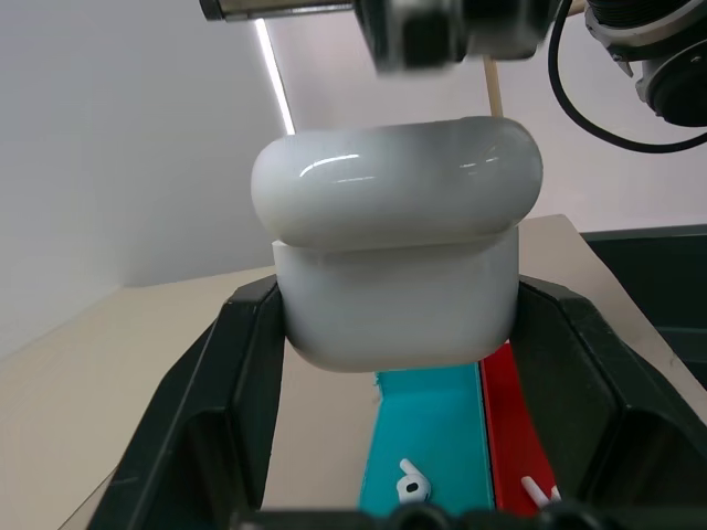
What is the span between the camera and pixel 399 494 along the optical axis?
214 mm

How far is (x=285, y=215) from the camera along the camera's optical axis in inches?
2.87

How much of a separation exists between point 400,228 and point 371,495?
0.198m

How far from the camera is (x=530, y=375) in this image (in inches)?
3.33

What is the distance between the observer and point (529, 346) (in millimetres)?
86

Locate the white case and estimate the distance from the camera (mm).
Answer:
(392, 253), 80 mm

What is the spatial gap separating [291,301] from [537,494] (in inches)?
6.78

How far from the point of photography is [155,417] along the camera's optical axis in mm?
60

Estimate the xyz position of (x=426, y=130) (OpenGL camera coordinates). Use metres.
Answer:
(0.012, 0.023, -0.072)

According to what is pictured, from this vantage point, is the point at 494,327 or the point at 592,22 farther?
the point at 592,22

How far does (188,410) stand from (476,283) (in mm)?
54

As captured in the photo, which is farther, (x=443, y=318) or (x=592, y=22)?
(x=592, y=22)

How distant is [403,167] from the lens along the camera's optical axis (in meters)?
0.069

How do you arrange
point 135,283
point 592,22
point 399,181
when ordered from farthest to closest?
1. point 135,283
2. point 592,22
3. point 399,181

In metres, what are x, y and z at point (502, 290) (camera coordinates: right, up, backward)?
(0.028, -0.005, -0.084)

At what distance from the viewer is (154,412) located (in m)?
0.061

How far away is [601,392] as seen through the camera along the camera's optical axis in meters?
0.061
